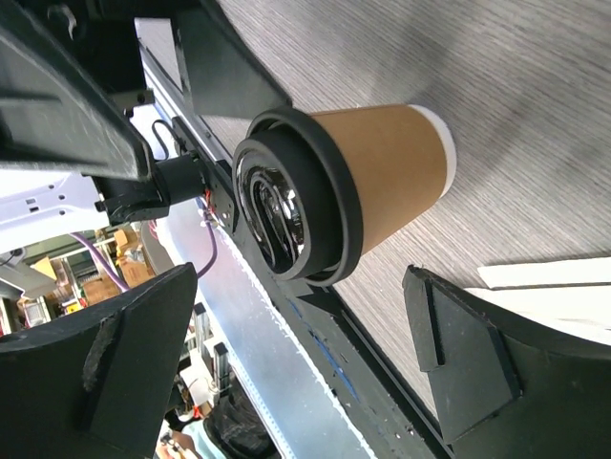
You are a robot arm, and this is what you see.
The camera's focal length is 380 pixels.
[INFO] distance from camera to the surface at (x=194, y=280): 14.9 cm
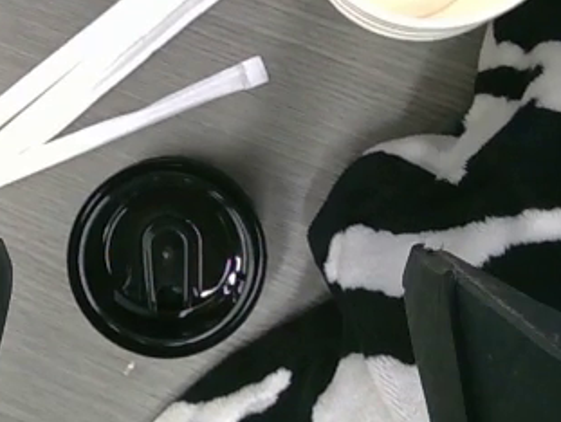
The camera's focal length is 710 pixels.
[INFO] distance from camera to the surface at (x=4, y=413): 38.1 cm
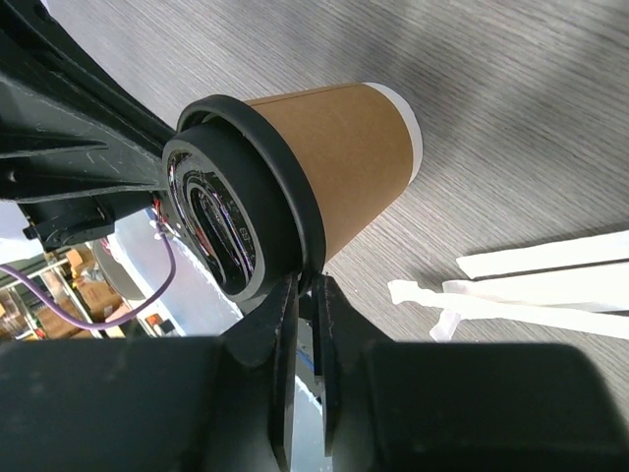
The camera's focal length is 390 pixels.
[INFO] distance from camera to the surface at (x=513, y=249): 17.4 cm
